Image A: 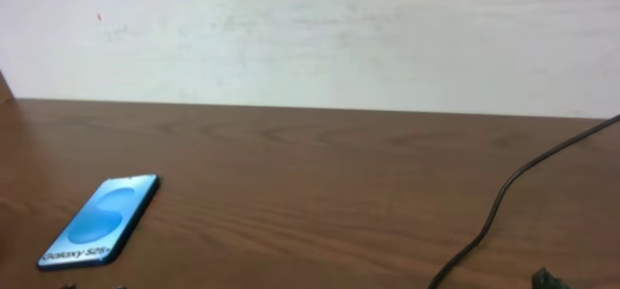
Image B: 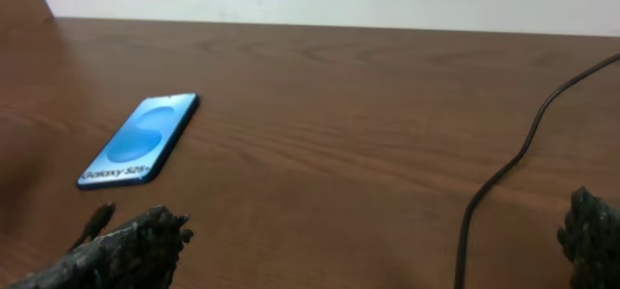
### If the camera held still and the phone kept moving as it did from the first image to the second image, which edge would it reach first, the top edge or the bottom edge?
The top edge.

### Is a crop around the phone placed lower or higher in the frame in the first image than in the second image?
Lower.

